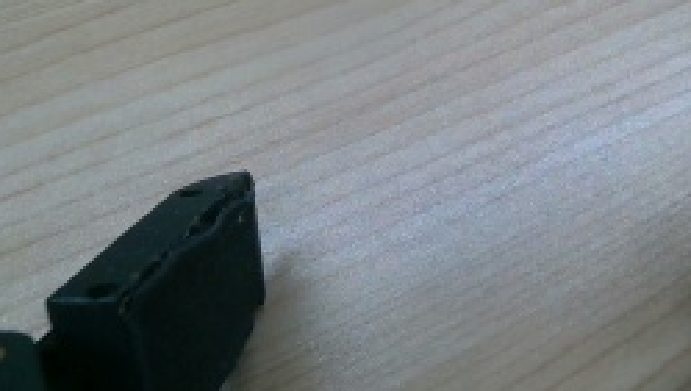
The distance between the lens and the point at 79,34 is 5.6 inches.
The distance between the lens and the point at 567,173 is 4.3 inches.
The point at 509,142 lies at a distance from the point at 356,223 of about 1.3 inches.
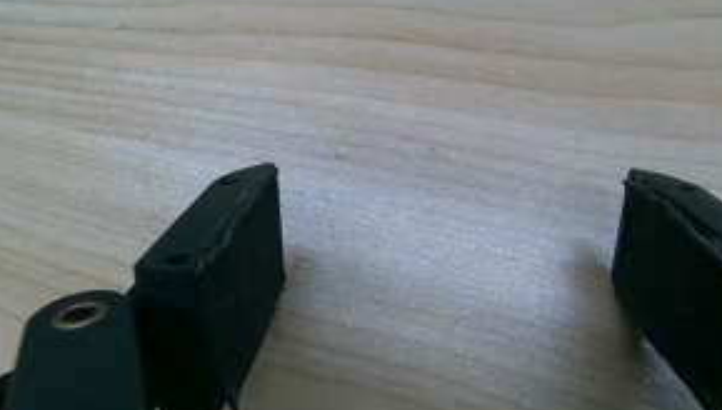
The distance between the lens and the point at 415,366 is 3.8 inches.
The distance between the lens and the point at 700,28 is 5.1 inches.
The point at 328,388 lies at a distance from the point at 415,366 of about 0.6 inches.
